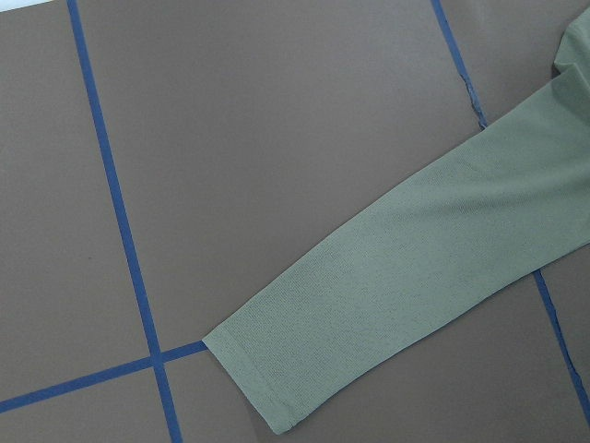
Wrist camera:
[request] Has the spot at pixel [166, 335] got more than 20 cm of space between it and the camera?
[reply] yes
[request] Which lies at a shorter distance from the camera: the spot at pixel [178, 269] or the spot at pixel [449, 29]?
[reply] The spot at pixel [178, 269] is closest.
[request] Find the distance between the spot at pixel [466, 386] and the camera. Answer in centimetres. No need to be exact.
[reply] Close to 43 cm.
